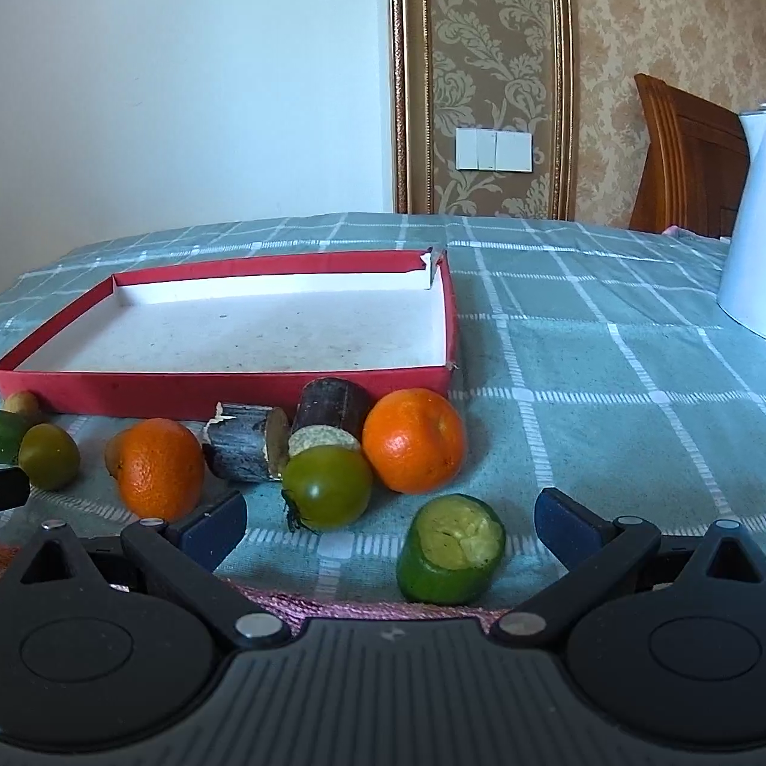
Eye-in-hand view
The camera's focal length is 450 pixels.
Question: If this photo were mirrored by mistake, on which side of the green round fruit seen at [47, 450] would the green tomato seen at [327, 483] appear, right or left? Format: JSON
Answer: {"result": "left"}

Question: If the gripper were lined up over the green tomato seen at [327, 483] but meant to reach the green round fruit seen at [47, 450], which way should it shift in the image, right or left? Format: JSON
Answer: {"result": "left"}

